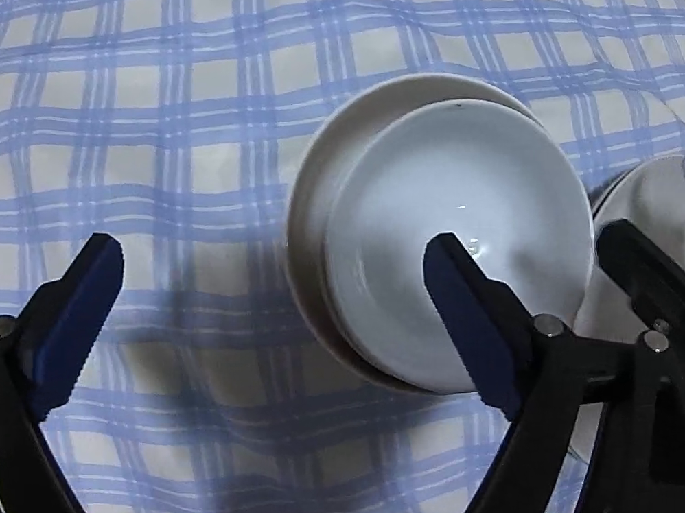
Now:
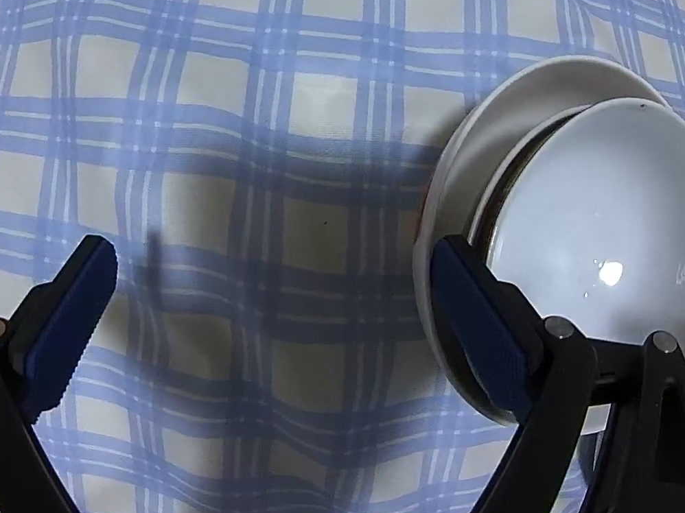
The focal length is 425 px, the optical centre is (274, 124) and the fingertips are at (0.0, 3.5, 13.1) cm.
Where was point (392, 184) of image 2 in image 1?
[278, 218]
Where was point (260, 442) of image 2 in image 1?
[220, 446]
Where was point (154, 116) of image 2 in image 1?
[89, 198]
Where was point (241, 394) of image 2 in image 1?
[193, 404]
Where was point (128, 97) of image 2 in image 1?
[69, 187]
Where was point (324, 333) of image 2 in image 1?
[238, 343]
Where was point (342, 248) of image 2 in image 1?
[245, 275]
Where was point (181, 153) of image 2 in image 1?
[113, 221]
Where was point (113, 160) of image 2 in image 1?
[66, 235]
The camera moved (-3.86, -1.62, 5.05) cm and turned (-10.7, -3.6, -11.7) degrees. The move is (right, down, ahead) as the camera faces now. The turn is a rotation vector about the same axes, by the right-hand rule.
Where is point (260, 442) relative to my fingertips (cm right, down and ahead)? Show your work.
In image 1: (220, 446)
Lens distortion: noticeable, but triangulation still works here
With the camera's turn undone = (220, 446) rotated by (10.7, 3.6, 11.7) degrees = (202, 321)
Parallax in y = 321 − 442 = -121 px
Pixels from centre = 321 − 124 = 197 px
Depth = (focal length × move down − pixels from centre × move ahead) / parallax = (425 × (-1.62) − 197 × 5.05) / (-121) = (-688.5 − 994.85) / (-121) = -1683.35 / (-121) = 13.9 cm
Right of the camera ≈ -0.6 cm
Down from the camera ≈ 13.2 cm
Offset = (right, down, depth) − fingertips = (-0.6, 13.2, 13.9) − (0.0, 3.5, 13.1) = (-0.6, 9.7, 0.8) cm
Between the fingers? no
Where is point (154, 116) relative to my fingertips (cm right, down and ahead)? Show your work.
In image 1: (89, 198)
Lens distortion: too large to triangulate
Depth ≈ 16.9 cm
Right of the camera = (x − centre x) × depth / focal length = (154 − 274) × 16.9 / 425 = -4.8 cm
Down from the camera = (y − centre y) × depth / focal length = (116 − 124) × 16.9 / 425 = -0.3 cm
Offset = (right, down, depth) − fingertips = (-4.8, -0.3, 16.9) − (0.0, 3.5, 13.1) = (-4.8, -3.8, 3.8) cm
Between the fingers? no
